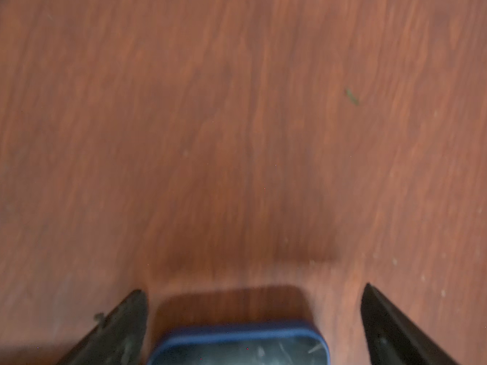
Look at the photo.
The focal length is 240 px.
**Break down the path from the hand to the blue-edged phone at [237, 346] into its three gripper-frame parts.**
I'd say 0.008 m to the left, 0.018 m down and 0.008 m back.

